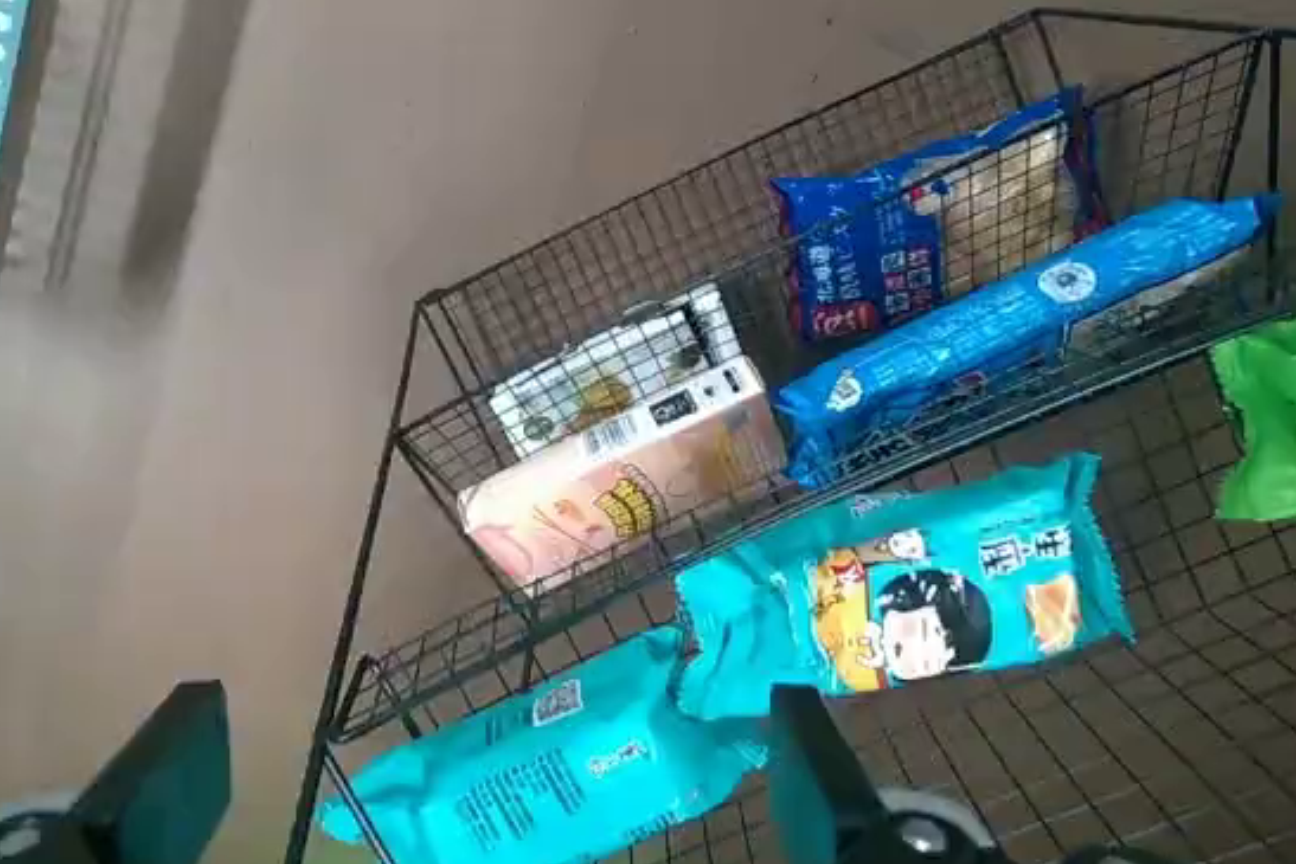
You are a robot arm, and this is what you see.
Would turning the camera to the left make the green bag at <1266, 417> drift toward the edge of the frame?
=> Yes.
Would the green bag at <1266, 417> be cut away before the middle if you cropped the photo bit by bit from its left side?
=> No.
